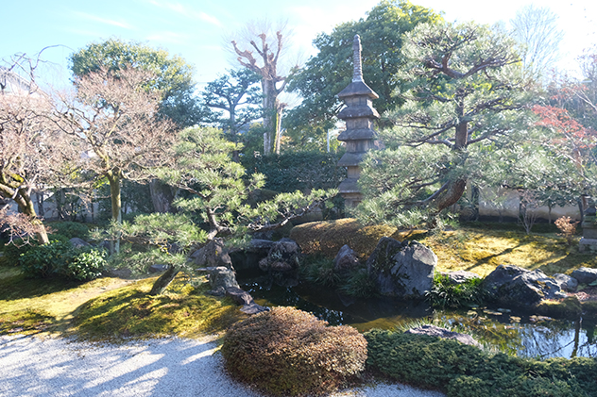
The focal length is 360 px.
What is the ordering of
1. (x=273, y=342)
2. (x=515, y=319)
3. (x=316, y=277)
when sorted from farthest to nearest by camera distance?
(x=316, y=277)
(x=515, y=319)
(x=273, y=342)

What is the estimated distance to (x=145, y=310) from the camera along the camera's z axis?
5520mm

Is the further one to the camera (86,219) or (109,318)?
(86,219)

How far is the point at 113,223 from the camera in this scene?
5514 mm

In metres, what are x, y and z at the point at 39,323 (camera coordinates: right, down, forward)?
(-3.87, 1.88, 5.44)

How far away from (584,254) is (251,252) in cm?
736

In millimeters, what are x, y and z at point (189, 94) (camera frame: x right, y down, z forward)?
(-4645, -4421, 15629)

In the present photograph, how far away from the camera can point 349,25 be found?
14.9m

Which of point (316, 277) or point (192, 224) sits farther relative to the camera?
point (316, 277)

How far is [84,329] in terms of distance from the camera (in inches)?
204

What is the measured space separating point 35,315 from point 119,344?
6.93 feet

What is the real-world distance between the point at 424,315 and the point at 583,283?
9.67ft

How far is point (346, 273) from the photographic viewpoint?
7.62 meters

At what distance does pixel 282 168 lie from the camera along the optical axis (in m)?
13.8

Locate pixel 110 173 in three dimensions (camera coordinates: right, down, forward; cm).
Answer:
(-403, -52, 784)

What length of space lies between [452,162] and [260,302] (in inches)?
163

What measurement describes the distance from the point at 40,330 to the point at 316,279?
4.87m

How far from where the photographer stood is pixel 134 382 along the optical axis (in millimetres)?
3768

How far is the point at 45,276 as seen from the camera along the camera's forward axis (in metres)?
7.49

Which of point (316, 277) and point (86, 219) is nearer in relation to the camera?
point (316, 277)

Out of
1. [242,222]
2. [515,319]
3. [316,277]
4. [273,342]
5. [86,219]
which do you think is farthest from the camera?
[86,219]

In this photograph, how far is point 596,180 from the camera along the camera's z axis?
15.9 feet

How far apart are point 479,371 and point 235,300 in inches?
147
